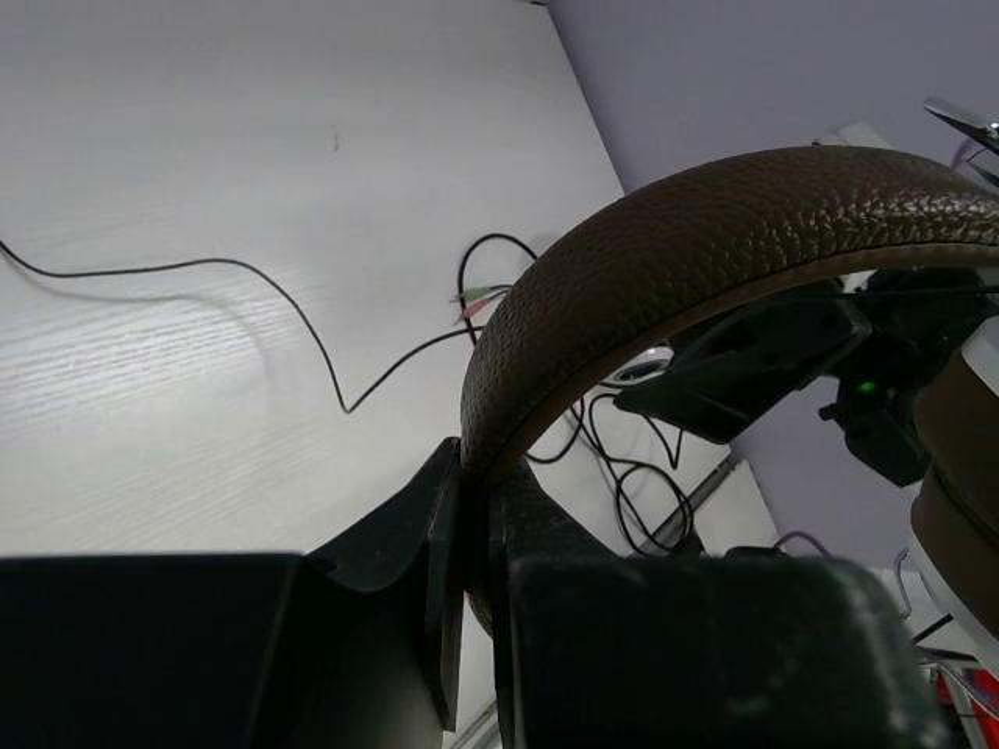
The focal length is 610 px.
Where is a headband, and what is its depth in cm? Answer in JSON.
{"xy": [703, 234], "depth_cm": 9.2}
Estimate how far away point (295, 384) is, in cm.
47.8
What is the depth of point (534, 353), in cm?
10.0
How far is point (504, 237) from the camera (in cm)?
68.3
